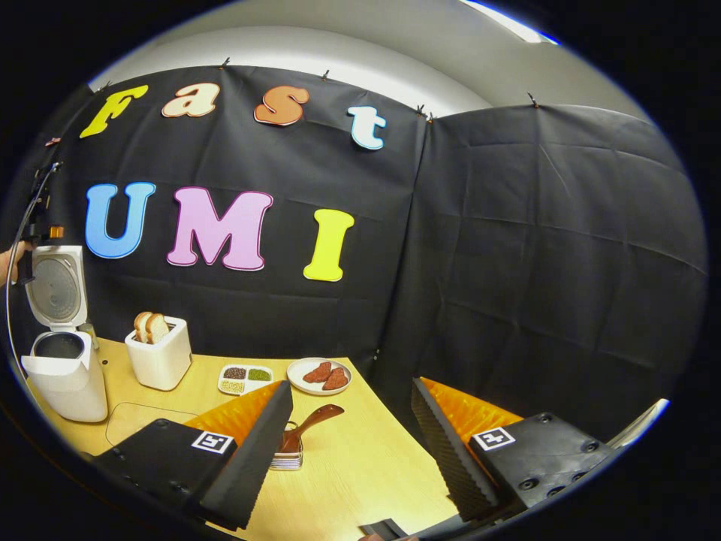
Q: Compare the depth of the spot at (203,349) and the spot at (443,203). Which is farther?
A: the spot at (443,203)
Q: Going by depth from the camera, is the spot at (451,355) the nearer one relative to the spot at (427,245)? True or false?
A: true
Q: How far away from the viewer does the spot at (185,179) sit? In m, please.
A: ~0.608 m
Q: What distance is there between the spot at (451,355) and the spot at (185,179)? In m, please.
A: ~1.216 m
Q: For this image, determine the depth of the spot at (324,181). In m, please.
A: ~0.863 m
